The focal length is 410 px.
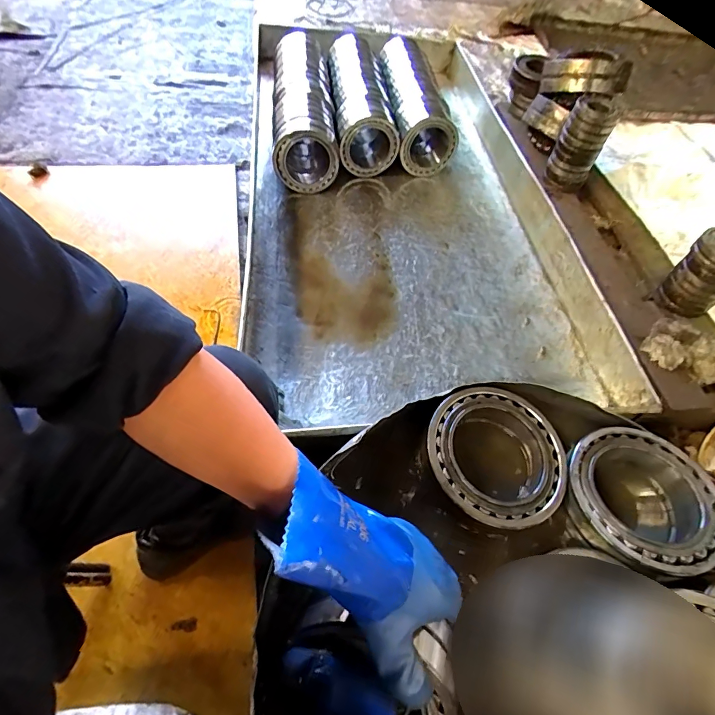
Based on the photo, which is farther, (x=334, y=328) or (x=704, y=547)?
(x=334, y=328)

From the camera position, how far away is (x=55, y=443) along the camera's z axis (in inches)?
12.86

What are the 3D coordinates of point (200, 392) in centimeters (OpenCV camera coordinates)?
(-11.9, 2.6, 31.1)

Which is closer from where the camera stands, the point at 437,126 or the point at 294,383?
the point at 294,383

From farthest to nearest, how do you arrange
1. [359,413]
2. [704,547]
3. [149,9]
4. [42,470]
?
1. [149,9]
2. [359,413]
3. [704,547]
4. [42,470]

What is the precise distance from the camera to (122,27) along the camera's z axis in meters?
1.590

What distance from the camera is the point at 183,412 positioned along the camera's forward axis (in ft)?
1.001

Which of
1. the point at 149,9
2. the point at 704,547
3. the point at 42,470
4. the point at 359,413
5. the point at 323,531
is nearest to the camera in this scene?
the point at 323,531

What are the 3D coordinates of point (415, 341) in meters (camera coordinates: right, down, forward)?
(0.120, -0.034, 0.854)

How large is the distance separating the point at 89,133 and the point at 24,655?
58.11 inches

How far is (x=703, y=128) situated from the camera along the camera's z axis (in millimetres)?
1530

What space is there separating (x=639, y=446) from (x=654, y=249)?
2.525 feet

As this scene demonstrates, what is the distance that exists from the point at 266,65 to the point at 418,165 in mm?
572

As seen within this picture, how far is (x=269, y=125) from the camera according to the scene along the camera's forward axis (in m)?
1.090

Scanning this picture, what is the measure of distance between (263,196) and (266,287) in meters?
0.282

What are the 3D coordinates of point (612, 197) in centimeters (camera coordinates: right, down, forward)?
(67.4, -42.3, 108.9)

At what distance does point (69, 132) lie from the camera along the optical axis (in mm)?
1290

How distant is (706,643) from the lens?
33.7cm

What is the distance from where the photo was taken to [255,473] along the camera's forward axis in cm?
31.3

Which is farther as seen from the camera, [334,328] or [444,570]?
[334,328]

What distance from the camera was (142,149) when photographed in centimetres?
125.0

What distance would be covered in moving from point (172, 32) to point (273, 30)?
2.076 feet

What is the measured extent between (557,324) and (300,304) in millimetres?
554
